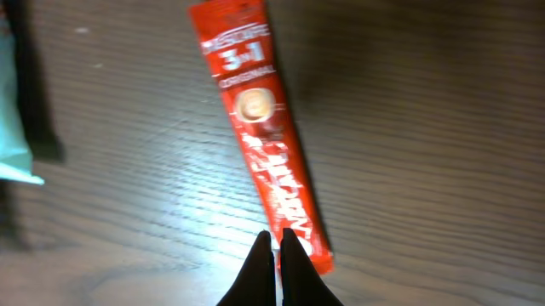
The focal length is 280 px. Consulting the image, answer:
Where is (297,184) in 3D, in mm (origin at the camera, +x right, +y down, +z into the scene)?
(15, 17, 149)

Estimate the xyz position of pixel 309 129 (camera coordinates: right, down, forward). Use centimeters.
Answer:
(2.1, -1.2, 14.5)

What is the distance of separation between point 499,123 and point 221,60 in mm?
144

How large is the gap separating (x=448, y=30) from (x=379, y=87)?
3.9cm

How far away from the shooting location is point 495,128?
140 mm

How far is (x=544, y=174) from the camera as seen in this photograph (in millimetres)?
146

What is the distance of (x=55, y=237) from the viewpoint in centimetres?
17.1

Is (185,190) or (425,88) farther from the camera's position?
(185,190)

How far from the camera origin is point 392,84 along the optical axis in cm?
13.7

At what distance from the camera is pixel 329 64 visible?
0.445 ft

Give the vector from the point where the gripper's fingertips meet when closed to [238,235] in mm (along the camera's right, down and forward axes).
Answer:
(-18, 15, 70)

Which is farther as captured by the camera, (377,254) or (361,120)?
(377,254)

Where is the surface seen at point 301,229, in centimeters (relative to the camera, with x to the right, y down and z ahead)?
(1.8, 4.4, 15.7)

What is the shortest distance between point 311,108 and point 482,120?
8.7 cm

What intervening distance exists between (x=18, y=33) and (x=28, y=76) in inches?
0.82

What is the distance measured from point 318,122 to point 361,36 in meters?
0.046

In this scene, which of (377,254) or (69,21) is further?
(377,254)

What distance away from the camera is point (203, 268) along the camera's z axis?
173 millimetres

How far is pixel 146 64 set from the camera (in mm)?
139

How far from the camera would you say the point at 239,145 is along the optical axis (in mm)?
148

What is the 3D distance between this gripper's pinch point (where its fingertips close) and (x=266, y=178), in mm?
58

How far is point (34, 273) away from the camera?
0.591 feet

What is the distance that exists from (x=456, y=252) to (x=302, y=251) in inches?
5.37

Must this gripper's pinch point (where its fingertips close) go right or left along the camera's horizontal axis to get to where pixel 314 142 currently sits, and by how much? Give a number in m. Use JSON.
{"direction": "right", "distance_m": 0.024}

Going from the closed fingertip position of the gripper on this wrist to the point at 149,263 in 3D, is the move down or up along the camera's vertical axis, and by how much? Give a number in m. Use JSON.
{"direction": "down", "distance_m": 0.036}
